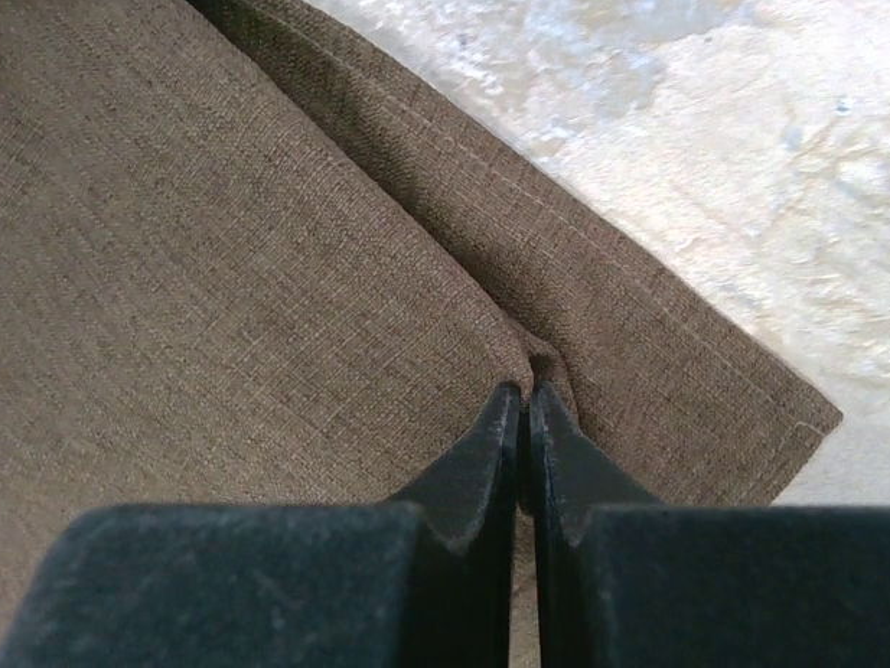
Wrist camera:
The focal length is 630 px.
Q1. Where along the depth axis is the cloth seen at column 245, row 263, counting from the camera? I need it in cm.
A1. approximately 15.6 cm

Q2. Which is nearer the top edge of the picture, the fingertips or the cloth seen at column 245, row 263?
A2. the cloth seen at column 245, row 263

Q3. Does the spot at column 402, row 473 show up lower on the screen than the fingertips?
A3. yes

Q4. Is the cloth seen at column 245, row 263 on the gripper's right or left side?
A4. left

